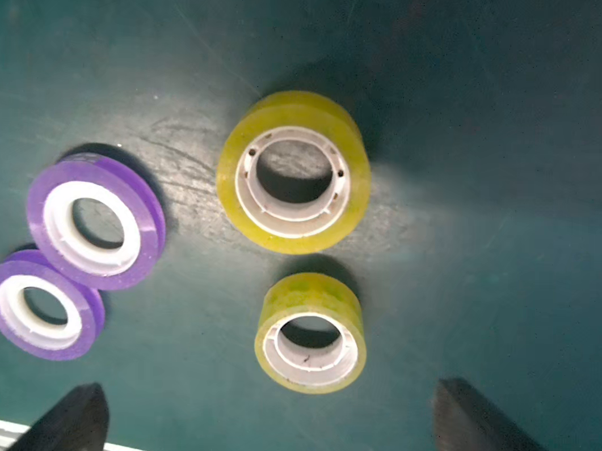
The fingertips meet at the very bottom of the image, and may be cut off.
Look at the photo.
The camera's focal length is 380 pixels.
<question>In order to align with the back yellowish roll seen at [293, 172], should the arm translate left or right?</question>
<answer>right</answer>
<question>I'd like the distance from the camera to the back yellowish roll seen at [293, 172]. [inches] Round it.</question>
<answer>about 5in</answer>
